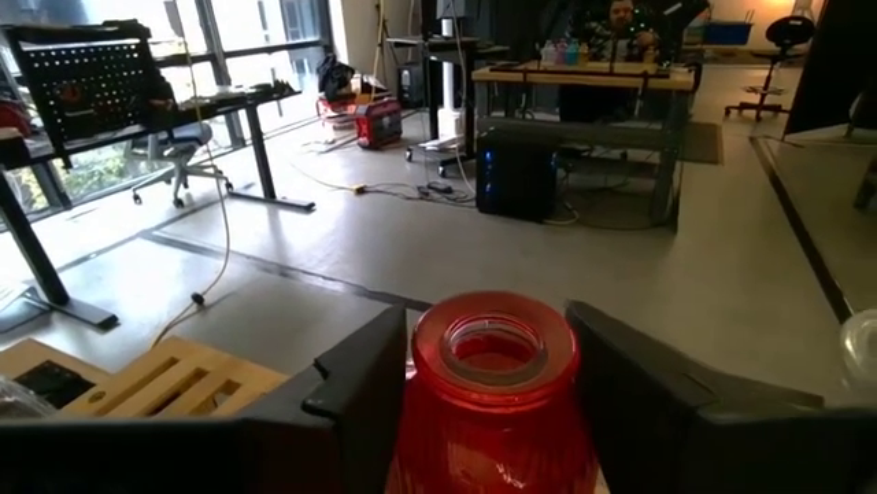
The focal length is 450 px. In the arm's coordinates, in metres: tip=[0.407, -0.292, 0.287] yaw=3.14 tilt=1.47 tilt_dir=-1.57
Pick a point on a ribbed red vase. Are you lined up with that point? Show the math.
Ribbed red vase: at (495, 438)
Going straight down, the gripper lands at: (490, 323)
Offset right in the image ≈ -0.002 m
Offset up in the image ≈ -0.032 m
Image right, in the arm's axes = (cos(yaw), sin(yaw)) = (cos(3.14), sin(3.14)) = (-1.000, 0.002)
Image up, in the arm's axes = (-sin(yaw), cos(yaw)) = (-0.002, -1.000)
Move = offset right · image right + offset up · image up = -0.002 · (-1.000, 0.002) + (-0.032) · (-0.002, -1.000) = (0.002, 0.032) m
Goal = tip + move = (0.407, -0.292) + (0.002, 0.032) = (0.409, -0.260) m
Distance to move = √(0.002² + 0.032²) = 0.032 m
Lined up (within 0.02 m)? 0.032 ≥ 0.02, so no
